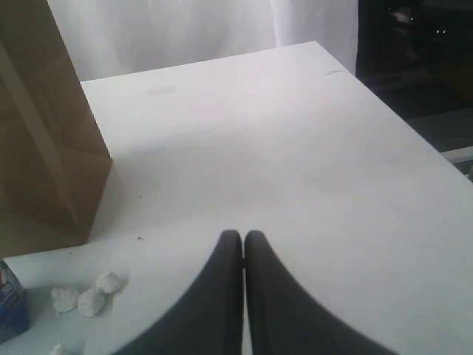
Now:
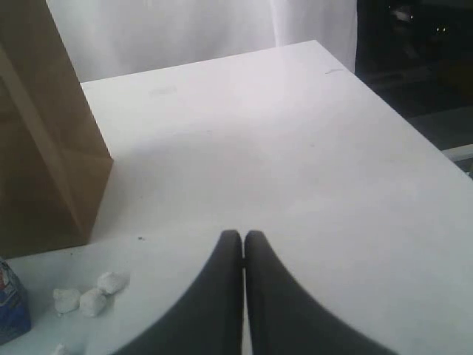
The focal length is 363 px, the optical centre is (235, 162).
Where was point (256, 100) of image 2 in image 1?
[257, 100]
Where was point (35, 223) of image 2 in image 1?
[33, 222]
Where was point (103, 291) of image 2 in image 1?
[101, 291]
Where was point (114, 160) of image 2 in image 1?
[113, 160]
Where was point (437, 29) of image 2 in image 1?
[437, 31]
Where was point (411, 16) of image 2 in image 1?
[411, 18]
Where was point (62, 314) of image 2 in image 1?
[60, 314]
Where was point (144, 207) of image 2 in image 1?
[143, 207]
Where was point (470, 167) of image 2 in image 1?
[469, 169]
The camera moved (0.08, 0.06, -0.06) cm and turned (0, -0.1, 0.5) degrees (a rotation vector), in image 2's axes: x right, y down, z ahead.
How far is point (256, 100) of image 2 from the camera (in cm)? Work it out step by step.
Match in image 1: (257, 100)
Lens distortion: small
Corrected for the turn = (257, 100) rotated by (0, 0.1, -0.5) degrees = (257, 100)
Shift in x = 257 - 256 = 1 px, too small to triangulate
Depth by eye ~ 54.8 cm
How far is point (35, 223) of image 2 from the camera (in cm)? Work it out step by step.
Match in image 1: (33, 222)
Lens distortion: small
Corrected for the turn = (33, 222) rotated by (0, 0.1, -0.5) degrees = (34, 224)
Shift in x = 34 - 35 = -1 px, too small to triangulate
Depth by eye ~ 34.2 cm
